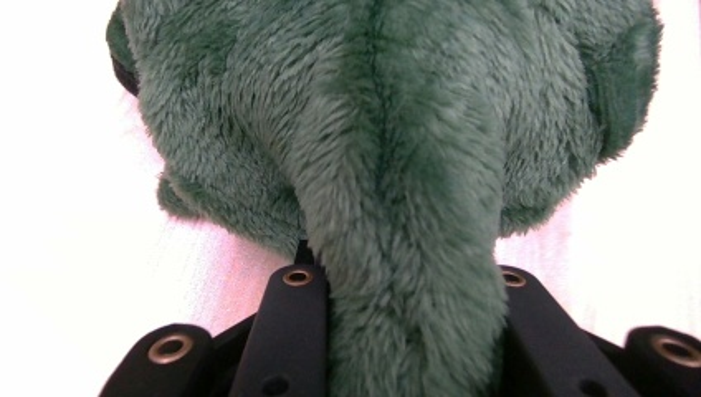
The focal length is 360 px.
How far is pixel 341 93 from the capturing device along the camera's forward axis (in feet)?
0.235

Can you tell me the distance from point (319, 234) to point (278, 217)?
0.023 m

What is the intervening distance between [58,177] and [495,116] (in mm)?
151

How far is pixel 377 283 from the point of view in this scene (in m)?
0.068

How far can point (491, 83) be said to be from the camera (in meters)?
0.074

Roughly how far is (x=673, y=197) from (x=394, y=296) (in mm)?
170

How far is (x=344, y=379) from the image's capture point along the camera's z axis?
0.064 metres

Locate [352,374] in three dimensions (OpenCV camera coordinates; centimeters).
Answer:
(0.0, 3.1, 6.4)

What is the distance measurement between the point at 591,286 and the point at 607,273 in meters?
0.010

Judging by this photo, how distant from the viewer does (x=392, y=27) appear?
0.234 ft

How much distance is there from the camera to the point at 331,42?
0.240 feet

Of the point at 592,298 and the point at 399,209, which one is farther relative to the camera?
the point at 592,298

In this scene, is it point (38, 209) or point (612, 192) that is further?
point (612, 192)

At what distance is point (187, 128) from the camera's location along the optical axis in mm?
85

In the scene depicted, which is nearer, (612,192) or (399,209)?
(399,209)

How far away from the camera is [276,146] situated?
0.264 ft

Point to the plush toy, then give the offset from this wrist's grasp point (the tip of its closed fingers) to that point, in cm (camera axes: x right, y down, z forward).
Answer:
[389,124], offset (-0.2, -2.2, -4.3)

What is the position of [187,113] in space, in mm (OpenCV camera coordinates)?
(-38, -20, 84)
